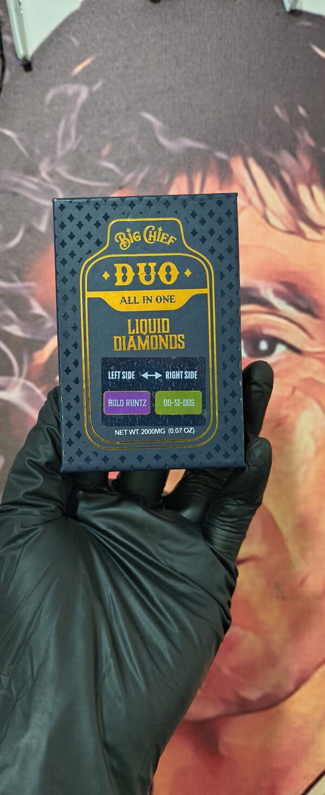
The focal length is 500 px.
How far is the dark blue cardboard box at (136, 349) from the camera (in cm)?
22.9
